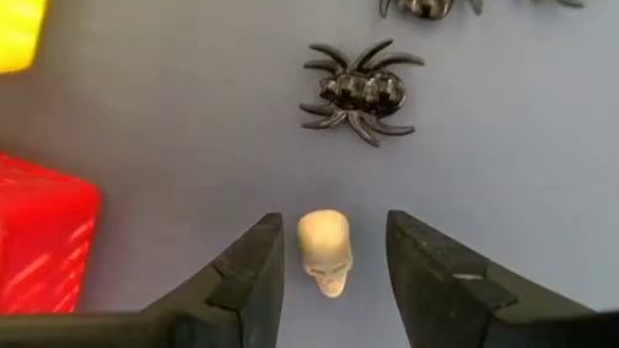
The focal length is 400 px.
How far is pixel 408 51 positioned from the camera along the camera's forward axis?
0.361 ft

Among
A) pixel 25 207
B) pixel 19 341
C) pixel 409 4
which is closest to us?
pixel 19 341

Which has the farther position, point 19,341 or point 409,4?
point 409,4

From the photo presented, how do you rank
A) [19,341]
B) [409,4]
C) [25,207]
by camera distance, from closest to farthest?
1. [19,341]
2. [25,207]
3. [409,4]

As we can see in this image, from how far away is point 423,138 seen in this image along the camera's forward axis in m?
0.113

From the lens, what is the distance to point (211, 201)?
0.383 feet

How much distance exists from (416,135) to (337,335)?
0.207 ft

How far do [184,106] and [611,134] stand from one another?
11.8 cm

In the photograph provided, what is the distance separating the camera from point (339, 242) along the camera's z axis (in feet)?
0.352

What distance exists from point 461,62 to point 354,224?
0.175 feet

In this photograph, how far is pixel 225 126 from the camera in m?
0.114

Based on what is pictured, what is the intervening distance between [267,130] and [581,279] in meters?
0.099

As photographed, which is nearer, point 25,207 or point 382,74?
point 25,207

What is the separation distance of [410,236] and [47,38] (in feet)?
0.375

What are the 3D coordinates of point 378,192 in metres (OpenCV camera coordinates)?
(0.020, 0.005, 0.115)

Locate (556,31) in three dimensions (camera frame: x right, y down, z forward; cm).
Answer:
(6.6, -3.8, 10.8)

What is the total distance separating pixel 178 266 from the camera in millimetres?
119

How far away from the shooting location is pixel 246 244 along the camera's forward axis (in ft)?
0.278

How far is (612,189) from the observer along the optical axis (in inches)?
4.44

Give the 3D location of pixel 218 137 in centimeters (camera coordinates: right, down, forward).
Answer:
(-2.6, -1.1, 11.4)

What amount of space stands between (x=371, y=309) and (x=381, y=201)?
0.106 feet

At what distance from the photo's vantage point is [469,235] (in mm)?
116

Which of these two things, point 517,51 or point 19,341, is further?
point 517,51
